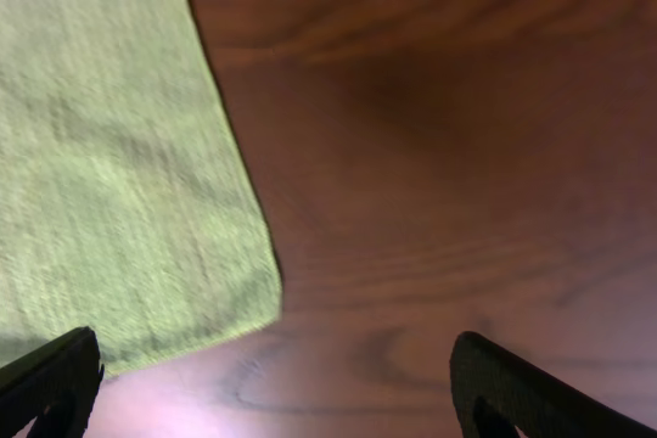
- How far is the green cloth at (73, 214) displaced sideways from the gripper fingers in m? Use signs: + is right.
= -0.132
- What's the remaining forward stroke to the green cloth in m?
= 0.164
